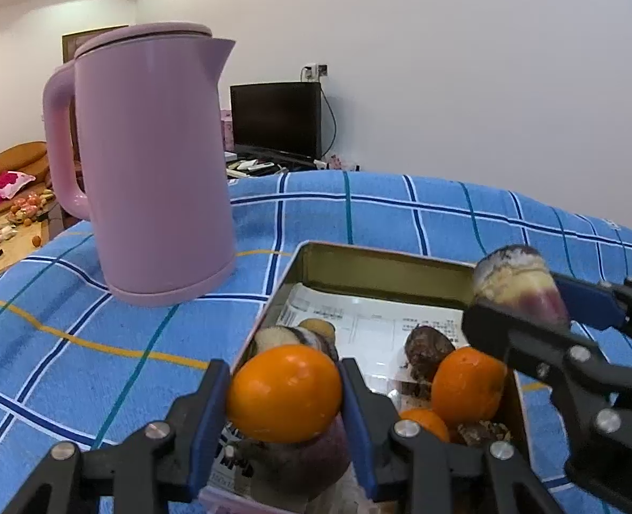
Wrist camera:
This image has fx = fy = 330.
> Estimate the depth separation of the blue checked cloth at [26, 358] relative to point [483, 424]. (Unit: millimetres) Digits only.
35
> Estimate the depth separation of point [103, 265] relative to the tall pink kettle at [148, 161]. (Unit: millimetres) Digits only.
40
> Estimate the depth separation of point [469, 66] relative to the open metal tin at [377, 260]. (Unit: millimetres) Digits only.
872
